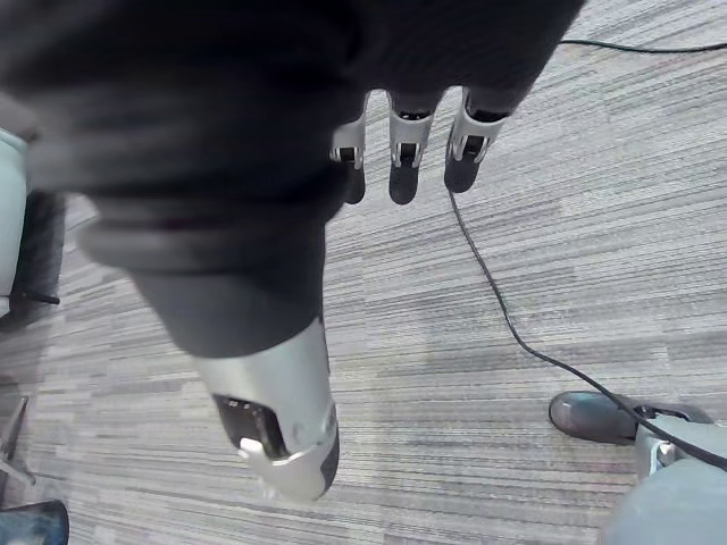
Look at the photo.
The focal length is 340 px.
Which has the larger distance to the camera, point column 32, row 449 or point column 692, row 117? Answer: point column 32, row 449
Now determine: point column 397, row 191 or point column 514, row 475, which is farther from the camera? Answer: point column 514, row 475
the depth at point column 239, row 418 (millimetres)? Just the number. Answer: 70
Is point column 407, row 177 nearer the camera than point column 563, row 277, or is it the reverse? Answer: point column 407, row 177
